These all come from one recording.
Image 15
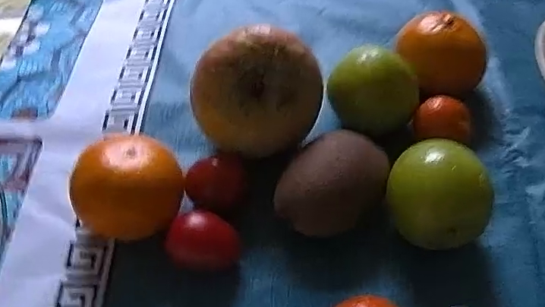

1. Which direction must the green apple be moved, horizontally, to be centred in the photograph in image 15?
left
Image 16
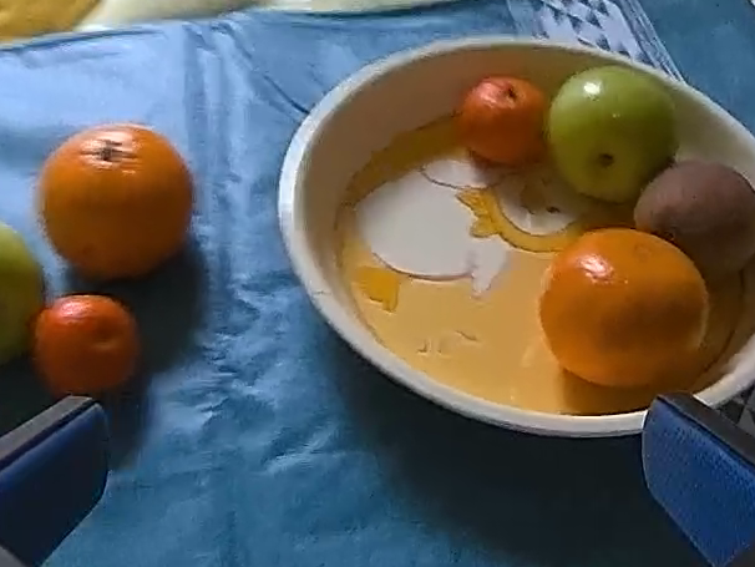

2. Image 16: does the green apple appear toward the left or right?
right
